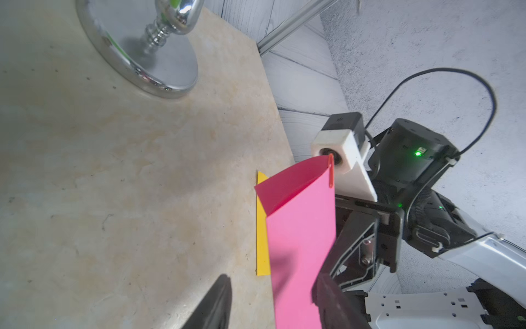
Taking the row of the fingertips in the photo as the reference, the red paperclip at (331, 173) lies above it.
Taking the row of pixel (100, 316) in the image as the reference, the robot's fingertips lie above it.
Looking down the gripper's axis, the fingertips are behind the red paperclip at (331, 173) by 0.04 m.
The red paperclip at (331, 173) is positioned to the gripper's right.
